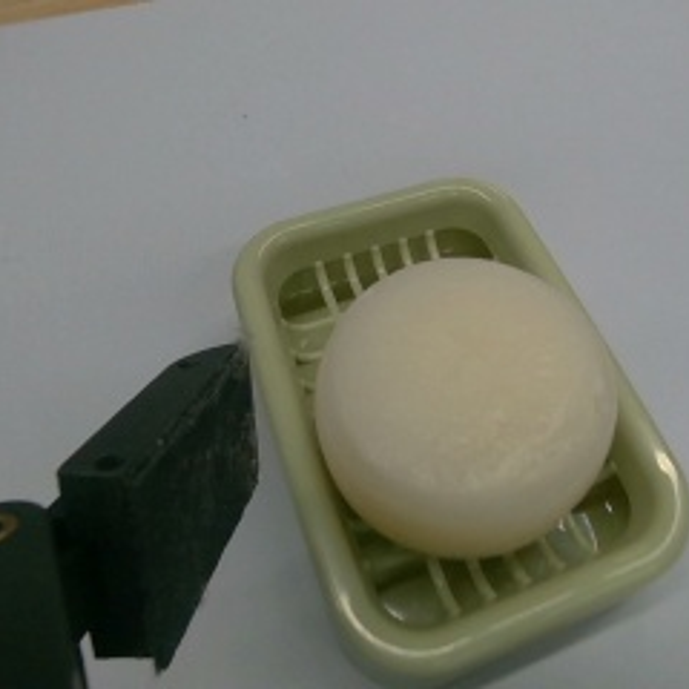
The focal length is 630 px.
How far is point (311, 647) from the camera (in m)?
0.149
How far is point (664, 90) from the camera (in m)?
0.260
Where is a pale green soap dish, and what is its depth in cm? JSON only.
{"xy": [305, 251], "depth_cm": 17.7}
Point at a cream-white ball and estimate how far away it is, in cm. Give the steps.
Pixel: (420, 452)
Opposite edges: (317, 407), (615, 407)
Apparent size = 615 - 317 = 298 px
Physical size ≈ 6.6 cm
Distance from the camera = focal length × physical size / apparent size = 630 × 6.6 / 298 = 14.0 cm
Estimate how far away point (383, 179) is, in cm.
22.8
